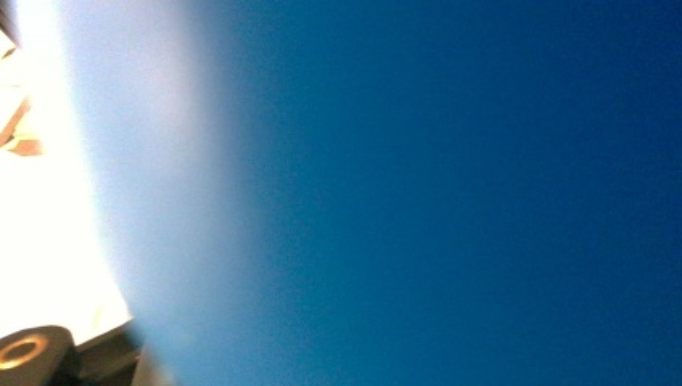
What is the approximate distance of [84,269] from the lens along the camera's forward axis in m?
0.32

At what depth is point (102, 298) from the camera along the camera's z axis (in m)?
0.31

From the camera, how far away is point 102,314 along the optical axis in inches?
11.86

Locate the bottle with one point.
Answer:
(441, 193)

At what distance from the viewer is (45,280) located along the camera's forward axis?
0.30 meters
